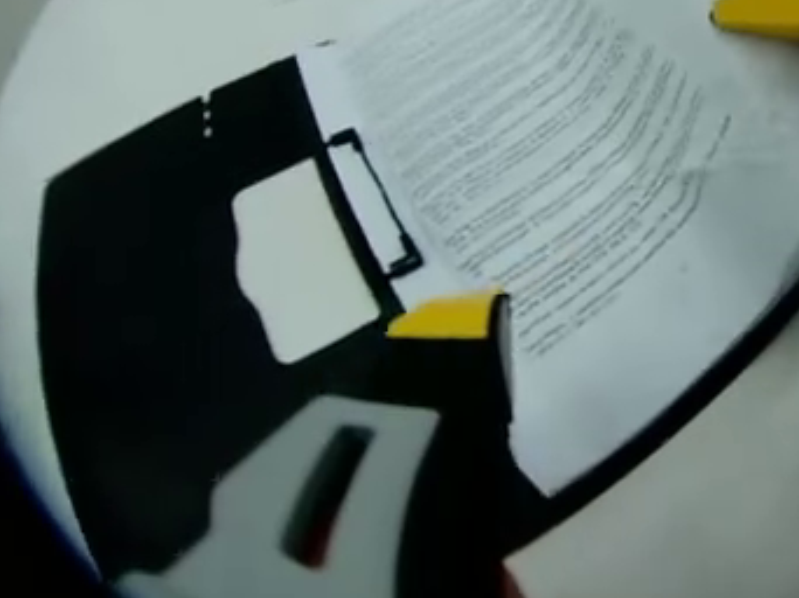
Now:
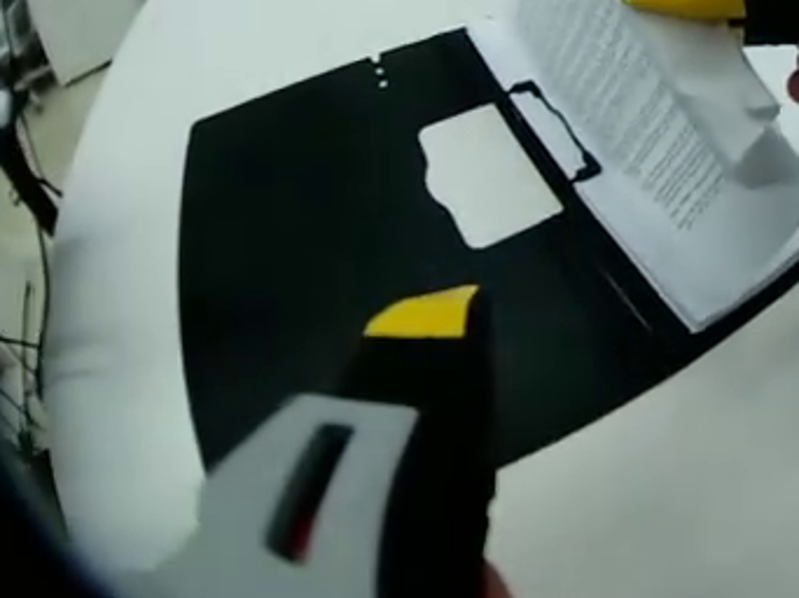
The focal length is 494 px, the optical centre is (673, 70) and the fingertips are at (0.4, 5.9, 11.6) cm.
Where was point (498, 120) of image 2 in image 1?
[317, 182]
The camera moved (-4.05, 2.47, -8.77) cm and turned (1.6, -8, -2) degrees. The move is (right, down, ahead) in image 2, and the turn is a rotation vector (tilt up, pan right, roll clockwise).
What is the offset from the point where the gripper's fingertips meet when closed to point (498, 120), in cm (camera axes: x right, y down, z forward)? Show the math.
Same point in image 1: (317, 182)
Lens distortion: too large to triangulate
Depth by eye ≈ 31.1 cm
Right of the camera ≈ -11.6 cm
Down from the camera ≈ 3.3 cm
From the fingertips = (right, down, depth) - fingertips = (-11.6, 3.3, 31.1) - (0.4, 5.9, 11.6) = (-12.0, -2.6, 19.5) cm
If I closed now, would that point be between the fingertips? no
